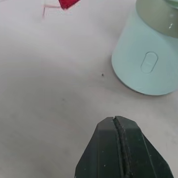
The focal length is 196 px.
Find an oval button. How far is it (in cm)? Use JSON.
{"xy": [149, 61], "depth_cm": 17.1}
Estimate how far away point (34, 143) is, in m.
0.15
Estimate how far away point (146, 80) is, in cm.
18.4
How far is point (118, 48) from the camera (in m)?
0.20
